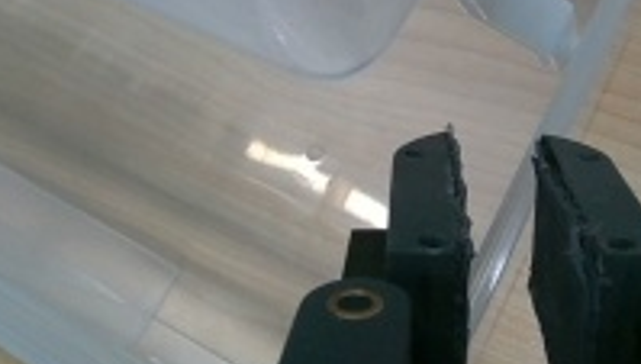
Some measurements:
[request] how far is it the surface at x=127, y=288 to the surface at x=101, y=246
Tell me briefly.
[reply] About 18mm apart.
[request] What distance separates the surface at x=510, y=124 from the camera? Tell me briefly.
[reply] 220mm, roughly.
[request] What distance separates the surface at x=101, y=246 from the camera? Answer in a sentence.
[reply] The depth is 240mm.
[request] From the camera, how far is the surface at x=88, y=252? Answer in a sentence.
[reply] The surface at x=88, y=252 sits about 240mm away.
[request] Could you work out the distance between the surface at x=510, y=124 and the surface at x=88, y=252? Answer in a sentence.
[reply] The distance is about 142mm.
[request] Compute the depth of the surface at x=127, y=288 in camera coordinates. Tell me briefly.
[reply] Approximately 232mm.
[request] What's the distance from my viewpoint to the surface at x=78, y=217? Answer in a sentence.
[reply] Its depth is about 246mm.
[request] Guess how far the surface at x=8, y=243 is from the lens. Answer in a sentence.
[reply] The depth is 249mm.
